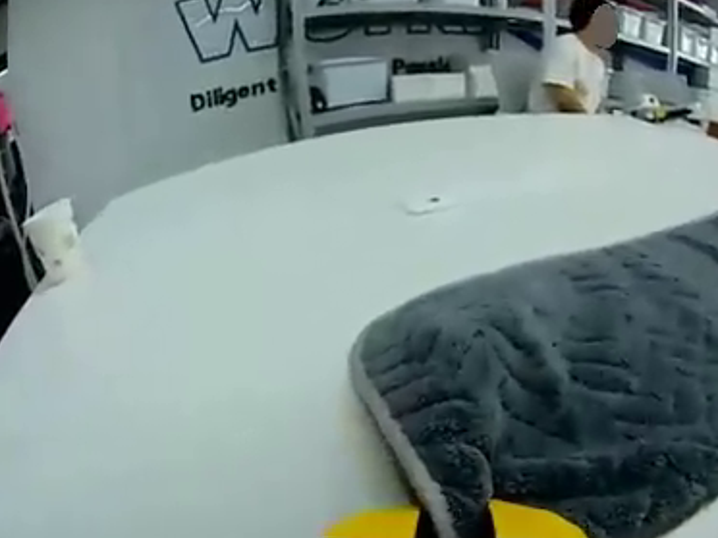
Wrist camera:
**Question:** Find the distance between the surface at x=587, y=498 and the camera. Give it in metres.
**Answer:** 0.097 m.

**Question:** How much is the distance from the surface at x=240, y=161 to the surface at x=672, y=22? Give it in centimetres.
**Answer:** 376.5 cm.

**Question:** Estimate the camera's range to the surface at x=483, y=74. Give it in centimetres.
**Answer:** 230.0 cm.

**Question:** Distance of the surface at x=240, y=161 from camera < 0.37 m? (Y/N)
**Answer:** N.

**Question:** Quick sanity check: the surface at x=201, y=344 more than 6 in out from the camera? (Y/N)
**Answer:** Y.

